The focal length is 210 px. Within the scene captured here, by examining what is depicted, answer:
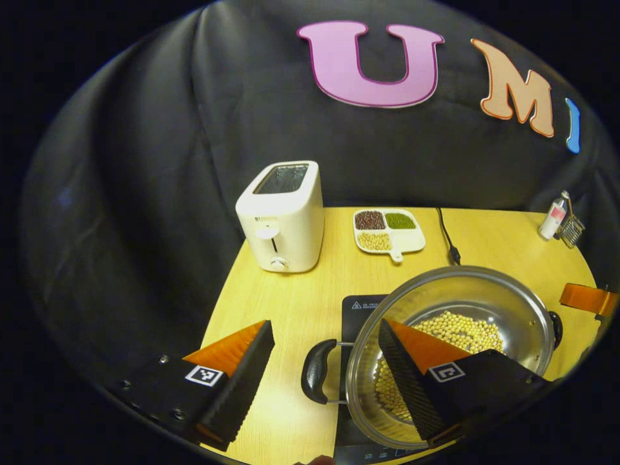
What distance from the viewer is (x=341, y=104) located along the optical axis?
1.195 ft

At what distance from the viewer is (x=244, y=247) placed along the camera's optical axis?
0.446 metres

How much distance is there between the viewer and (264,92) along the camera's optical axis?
0.358m

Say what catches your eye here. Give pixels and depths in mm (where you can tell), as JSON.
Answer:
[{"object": "black induction cooktop", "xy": [361, 306], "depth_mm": 262}, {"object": "black cable", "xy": [447, 239]}, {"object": "steel pot", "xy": [465, 287]}, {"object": "white toaster", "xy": [284, 216], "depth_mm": 283}]

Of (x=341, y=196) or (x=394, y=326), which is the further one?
(x=341, y=196)

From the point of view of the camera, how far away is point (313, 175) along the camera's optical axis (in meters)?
0.355

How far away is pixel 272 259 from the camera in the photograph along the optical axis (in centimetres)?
33.5

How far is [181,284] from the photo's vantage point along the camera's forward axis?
1.546 feet

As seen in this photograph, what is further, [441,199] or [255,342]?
[441,199]

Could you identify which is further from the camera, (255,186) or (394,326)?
(255,186)

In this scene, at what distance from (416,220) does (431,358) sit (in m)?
0.461

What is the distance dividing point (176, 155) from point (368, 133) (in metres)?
0.448

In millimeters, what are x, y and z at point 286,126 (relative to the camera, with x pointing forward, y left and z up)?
(415, 58, 276)

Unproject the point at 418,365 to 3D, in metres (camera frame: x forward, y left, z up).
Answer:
(0.069, -0.050, -0.073)

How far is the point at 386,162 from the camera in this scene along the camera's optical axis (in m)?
0.441

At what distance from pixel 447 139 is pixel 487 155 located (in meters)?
0.143

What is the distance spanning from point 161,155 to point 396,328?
53.4cm

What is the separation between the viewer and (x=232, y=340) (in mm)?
103
